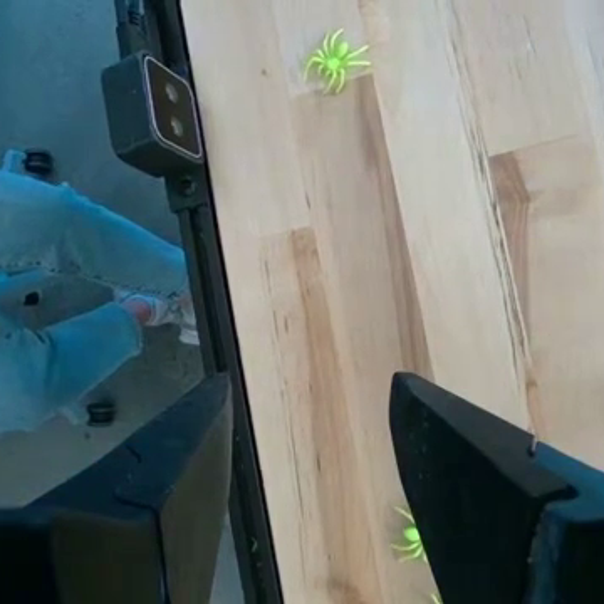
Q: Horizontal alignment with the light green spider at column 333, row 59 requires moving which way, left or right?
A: Right
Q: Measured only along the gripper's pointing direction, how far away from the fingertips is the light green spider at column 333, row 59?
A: Roughly 8.3 inches
